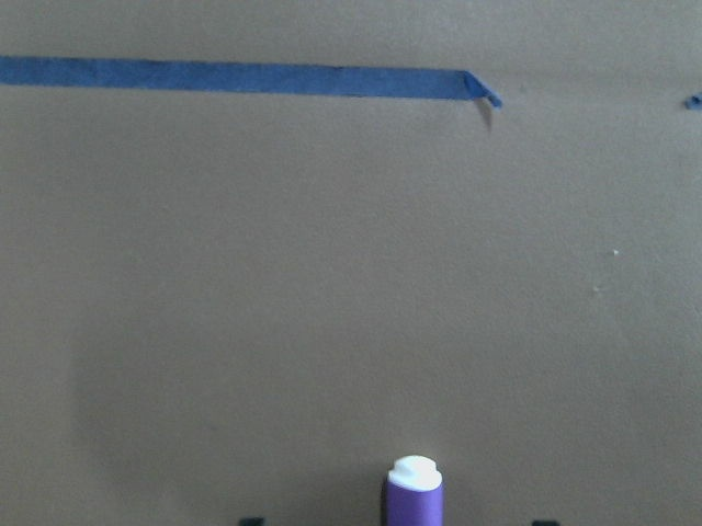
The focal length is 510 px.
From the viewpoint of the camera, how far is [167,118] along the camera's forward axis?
0.550 feet

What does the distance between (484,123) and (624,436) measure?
10.8cm

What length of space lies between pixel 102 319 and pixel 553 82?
16.5 cm

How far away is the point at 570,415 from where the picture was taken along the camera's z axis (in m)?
0.158

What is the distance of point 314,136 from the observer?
16.6 cm

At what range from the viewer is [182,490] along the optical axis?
0.520ft

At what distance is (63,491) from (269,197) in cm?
11.4

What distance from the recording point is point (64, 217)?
166 millimetres

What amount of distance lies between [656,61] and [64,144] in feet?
0.646

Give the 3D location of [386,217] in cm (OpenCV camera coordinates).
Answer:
(1.1, -1.4, 16.4)

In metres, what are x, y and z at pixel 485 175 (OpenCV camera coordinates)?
(0.043, -0.028, 0.164)

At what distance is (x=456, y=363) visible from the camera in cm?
16.0

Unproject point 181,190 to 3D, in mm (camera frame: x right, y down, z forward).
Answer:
(-56, -23, 166)

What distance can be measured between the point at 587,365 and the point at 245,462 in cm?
11.2

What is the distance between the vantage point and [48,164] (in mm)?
167

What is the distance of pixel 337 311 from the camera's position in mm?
162

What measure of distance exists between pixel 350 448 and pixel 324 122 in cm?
10.5

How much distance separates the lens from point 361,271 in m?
0.163
